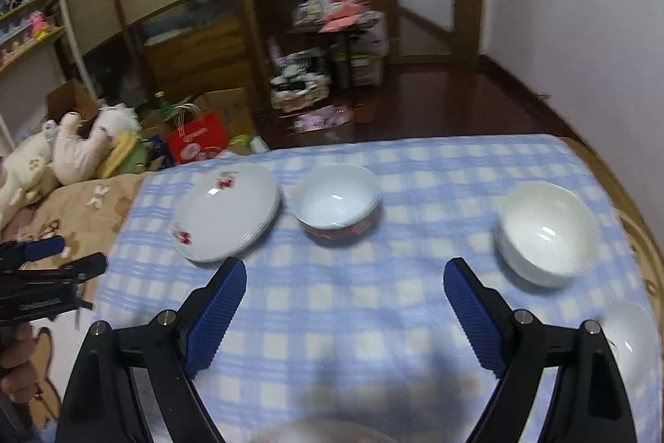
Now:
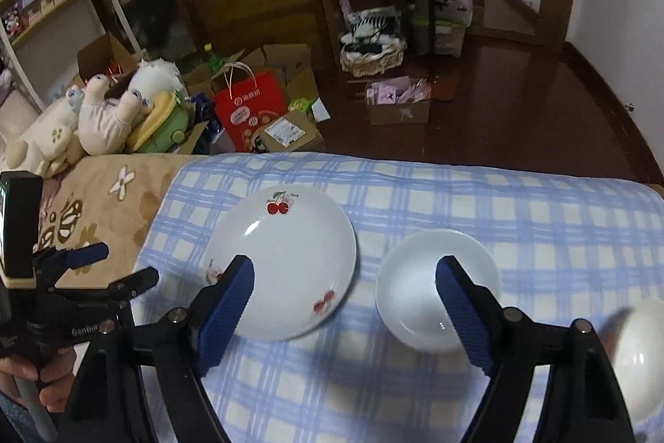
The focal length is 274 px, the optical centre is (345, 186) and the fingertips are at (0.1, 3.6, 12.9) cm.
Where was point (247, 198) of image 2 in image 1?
[203, 180]
